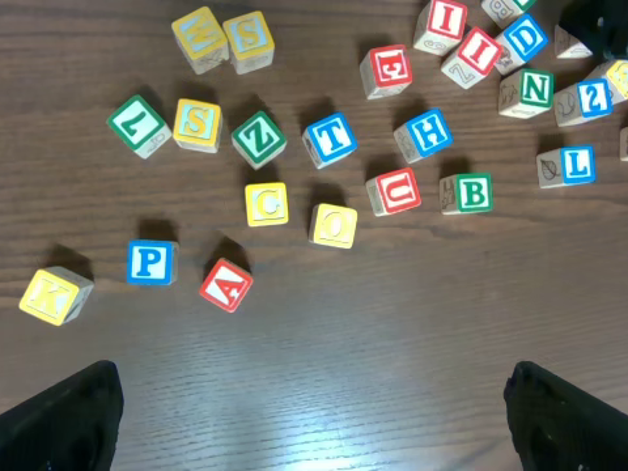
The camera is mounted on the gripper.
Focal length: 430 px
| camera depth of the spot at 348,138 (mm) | 321 |
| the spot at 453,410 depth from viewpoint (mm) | 366 |
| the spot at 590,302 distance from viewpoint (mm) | 386 |
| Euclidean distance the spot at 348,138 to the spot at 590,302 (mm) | 271 |
